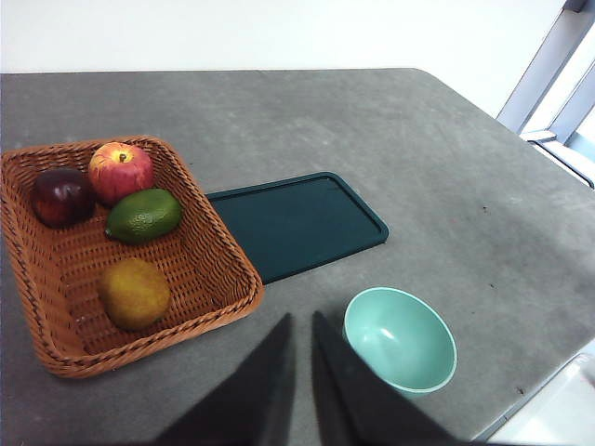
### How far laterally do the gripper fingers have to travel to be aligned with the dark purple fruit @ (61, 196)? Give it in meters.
About 0.252 m to the left.

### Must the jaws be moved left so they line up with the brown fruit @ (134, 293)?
Yes

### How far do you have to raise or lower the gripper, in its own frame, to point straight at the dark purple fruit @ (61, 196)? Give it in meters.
The gripper should go 0.057 m down.

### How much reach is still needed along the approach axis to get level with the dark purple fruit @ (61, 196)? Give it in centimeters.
About 31.6 cm.

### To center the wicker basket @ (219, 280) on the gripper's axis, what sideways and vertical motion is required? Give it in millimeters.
You'd move 91 mm to the left and 143 mm down.

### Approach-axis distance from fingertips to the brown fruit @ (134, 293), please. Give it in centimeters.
23.3 cm or so.

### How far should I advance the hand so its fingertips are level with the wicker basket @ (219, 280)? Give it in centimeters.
29.5 cm more.

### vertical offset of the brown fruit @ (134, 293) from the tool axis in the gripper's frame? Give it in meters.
The TCP, moving up or down in the end effector's frame to center on the brown fruit @ (134, 293), needs to go 0.123 m down.

